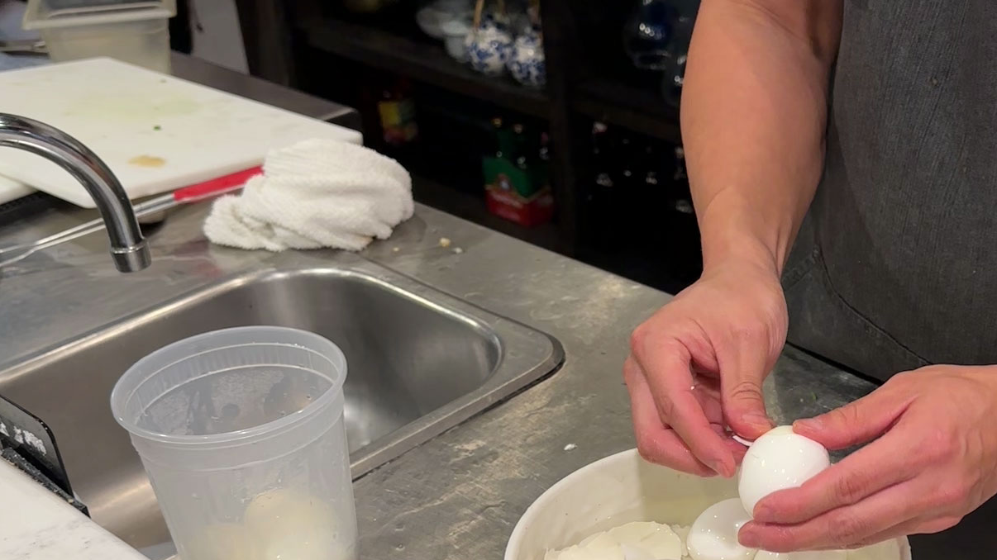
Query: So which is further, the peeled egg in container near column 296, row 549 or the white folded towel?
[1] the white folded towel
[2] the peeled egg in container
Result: [1] the white folded towel
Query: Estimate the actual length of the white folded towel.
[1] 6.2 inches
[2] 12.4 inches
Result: [1] 6.2 inches
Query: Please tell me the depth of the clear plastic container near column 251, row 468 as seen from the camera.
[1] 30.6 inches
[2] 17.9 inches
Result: [1] 30.6 inches
